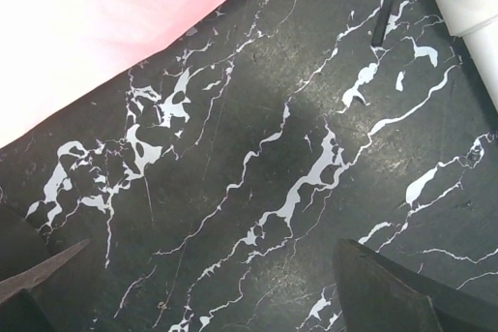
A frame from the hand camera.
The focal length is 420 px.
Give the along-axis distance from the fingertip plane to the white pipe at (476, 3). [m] 0.118 m in the pointing direction.
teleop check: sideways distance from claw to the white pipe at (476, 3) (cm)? Close to 13.4 cm to the right.
